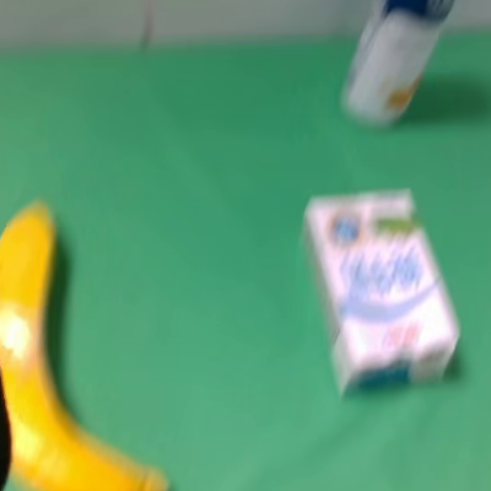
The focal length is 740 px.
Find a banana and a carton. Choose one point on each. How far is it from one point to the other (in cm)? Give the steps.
Banana: pixel (33, 373), depth ≈ 35.0 cm
Carton: pixel (382, 291), depth ≈ 39.4 cm
Offset across the image ≈ 17.2 cm
Depth offset = 39.4 − 35.0 = 4.4 cm
Total distance = √(offset across the image² + depth offset²) = √(17.2² + 4.4²) = 17.8 cm
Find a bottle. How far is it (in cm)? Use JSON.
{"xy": [409, 19], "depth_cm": 44.6}
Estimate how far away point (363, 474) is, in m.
0.38
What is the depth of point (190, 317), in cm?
41.1
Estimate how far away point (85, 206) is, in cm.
43.8
